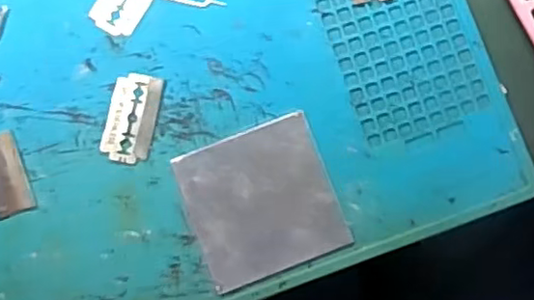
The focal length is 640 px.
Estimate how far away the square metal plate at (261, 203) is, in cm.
30.0
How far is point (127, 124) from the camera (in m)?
0.303
